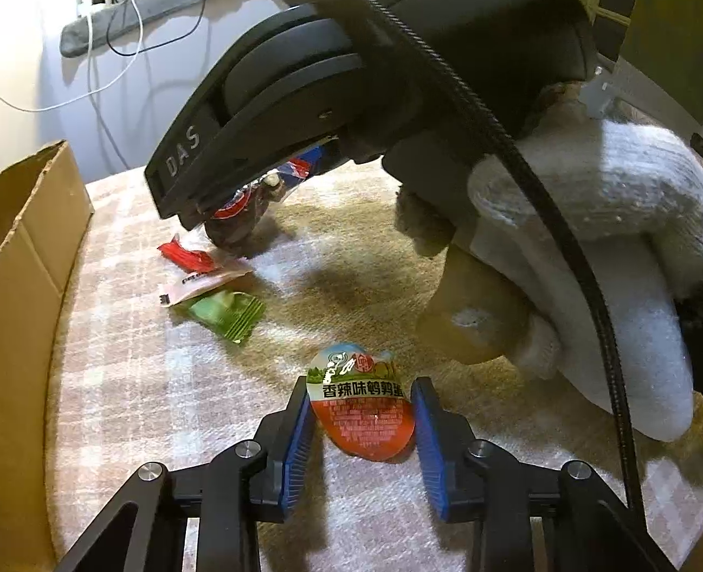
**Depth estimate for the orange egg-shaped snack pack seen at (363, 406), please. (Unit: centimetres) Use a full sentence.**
The orange egg-shaped snack pack seen at (363, 406) lies at roughly 10.5 cm from the camera.

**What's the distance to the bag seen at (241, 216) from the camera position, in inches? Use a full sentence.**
Measured from the camera, the bag seen at (241, 216) is 6.5 in away.

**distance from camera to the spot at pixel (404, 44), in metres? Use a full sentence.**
The z-distance from the camera to the spot at pixel (404, 44) is 0.048 m.

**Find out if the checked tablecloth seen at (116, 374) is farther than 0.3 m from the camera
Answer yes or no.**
No

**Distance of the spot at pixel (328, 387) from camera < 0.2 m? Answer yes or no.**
Yes

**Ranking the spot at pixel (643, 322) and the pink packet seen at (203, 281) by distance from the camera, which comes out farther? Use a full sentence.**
Of the spot at pixel (643, 322) and the pink packet seen at (203, 281), the one farther from the camera is the pink packet seen at (203, 281).

